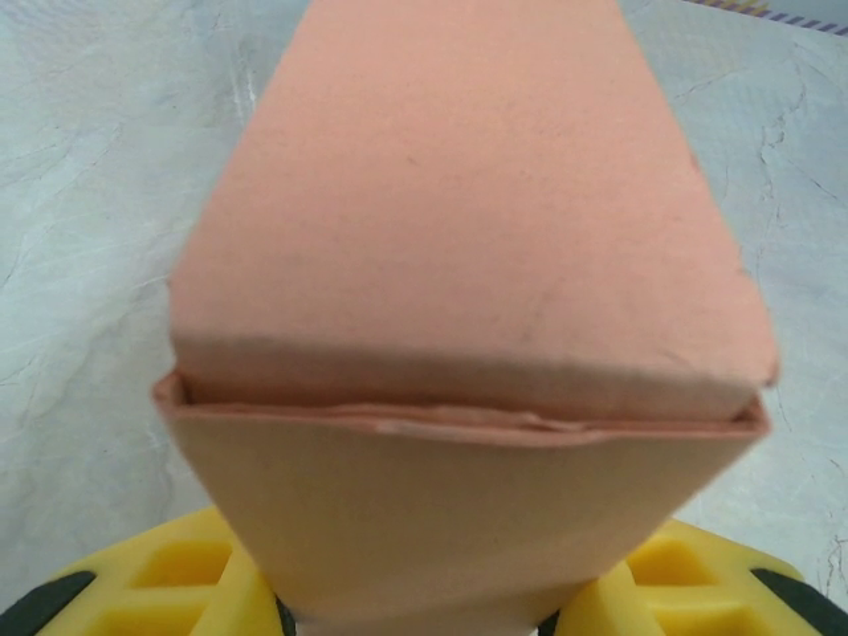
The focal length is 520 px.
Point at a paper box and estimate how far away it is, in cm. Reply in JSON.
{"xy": [472, 334], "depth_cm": 3.8}
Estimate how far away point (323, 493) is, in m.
0.045
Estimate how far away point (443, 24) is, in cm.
6.4
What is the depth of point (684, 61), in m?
0.317
